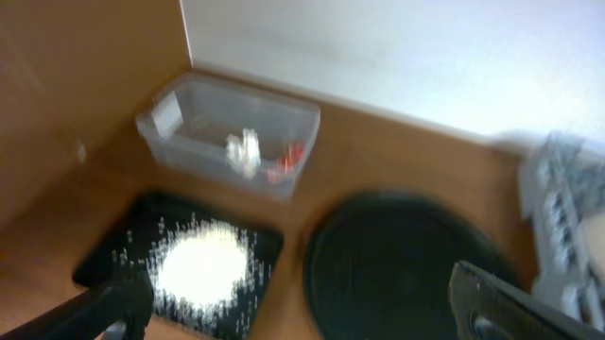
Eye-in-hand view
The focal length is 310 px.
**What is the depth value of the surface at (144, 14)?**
68.4 cm

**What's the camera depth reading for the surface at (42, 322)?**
6.1 cm

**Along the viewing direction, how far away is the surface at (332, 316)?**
46.5 cm

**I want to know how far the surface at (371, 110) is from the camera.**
82.6 cm

